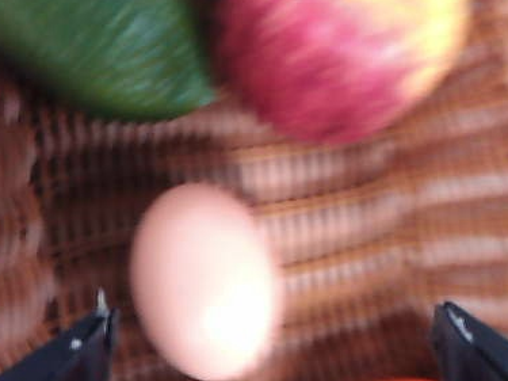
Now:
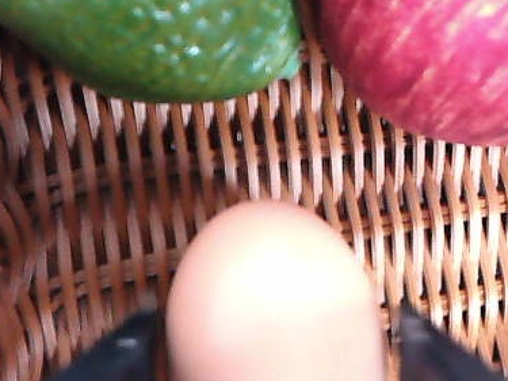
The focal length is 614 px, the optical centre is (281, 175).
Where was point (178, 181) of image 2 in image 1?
[137, 179]
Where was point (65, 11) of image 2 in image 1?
[66, 66]
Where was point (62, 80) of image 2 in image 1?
[61, 113]
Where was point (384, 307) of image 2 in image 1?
[283, 266]
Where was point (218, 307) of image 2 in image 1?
[159, 242]
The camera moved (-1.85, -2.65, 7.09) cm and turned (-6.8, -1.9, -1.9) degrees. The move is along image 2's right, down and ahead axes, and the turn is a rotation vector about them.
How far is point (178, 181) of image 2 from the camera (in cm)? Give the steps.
Match in image 1: (137, 179)
Lens distortion: small
Corrected for the turn = (137, 179) rotated by (6.8, 1.9, 1.9) degrees = (159, 102)
Parallax in y = 102 - 181 = -79 px
Pixels from centre = 102 - 175 = -73 px
Depth = (focal length * move down - pixels from centre * move ahead) / parallax = (614 * (-2.65) - (-73) * 7.09) / (-79) = (-1627.1 - (-517.57)) / (-79) = -1109.53 / (-79) = 14.0 cm
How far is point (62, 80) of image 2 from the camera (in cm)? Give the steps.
Match in image 1: (61, 113)
Lens distortion: small
Corrected for the turn = (61, 113) rotated by (6.8, 1.9, 1.9) degrees = (83, 32)
Parallax in y = 32 - 80 = -48 px
Pixels from centre = 32 - 175 = -143 px
Depth = (focal length * move down - pixels from centre * move ahead) / parallax = (614 * (-2.65) - (-143) * 7.09) / (-48) = (-1627.1 - (-1013.87)) / (-48) = -613.23 / (-48) = 12.8 cm
